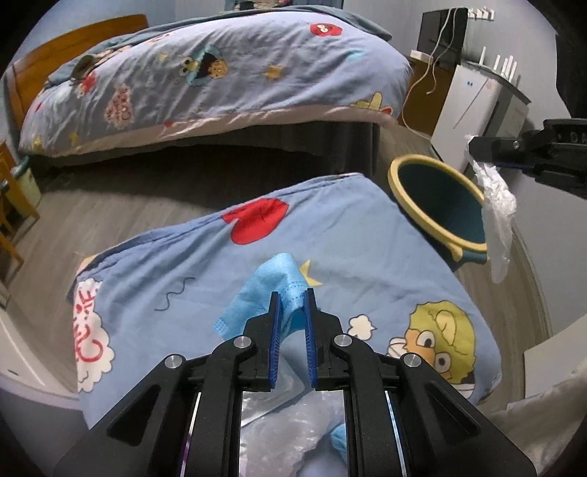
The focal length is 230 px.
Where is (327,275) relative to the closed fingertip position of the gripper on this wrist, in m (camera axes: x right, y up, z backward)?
(0.040, -0.004, -0.134)

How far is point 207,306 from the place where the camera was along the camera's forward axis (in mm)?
230

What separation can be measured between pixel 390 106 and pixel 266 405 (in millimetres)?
483

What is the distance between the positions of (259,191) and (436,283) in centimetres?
57.0

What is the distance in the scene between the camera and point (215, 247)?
0.267 metres

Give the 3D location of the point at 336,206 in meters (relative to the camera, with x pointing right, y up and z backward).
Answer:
(0.063, 0.053, -0.330)

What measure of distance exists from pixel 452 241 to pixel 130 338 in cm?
43.9

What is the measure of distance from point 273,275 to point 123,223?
0.707 metres

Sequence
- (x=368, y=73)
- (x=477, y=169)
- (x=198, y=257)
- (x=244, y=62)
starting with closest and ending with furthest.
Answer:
(x=477, y=169), (x=198, y=257), (x=368, y=73), (x=244, y=62)

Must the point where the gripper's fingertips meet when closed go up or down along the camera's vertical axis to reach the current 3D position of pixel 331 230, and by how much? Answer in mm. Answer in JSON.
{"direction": "up", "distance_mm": 52}

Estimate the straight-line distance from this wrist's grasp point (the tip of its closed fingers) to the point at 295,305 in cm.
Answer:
1.5

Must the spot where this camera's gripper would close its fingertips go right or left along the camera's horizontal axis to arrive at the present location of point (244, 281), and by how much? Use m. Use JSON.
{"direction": "left", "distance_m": 0.056}

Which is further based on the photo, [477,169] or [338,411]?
[338,411]

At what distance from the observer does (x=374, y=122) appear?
14.45 inches

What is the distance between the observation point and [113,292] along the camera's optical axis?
0.206 metres

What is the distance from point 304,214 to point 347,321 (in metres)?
0.157

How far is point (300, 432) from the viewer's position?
0.157 metres

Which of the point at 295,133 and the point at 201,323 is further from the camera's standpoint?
the point at 295,133

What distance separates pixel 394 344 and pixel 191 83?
69.0 centimetres

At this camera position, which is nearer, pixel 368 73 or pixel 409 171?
pixel 368 73

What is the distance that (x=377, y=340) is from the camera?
218 mm

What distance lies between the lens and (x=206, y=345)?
20.3 cm

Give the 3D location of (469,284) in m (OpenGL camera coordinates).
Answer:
(0.548, -0.130, -0.540)

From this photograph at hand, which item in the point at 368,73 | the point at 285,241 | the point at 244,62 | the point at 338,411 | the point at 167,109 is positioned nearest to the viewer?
the point at 338,411

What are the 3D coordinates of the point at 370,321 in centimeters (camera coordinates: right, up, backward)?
(8.6, -8.9, -23.3)

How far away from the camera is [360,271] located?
269mm

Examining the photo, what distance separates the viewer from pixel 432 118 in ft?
3.660
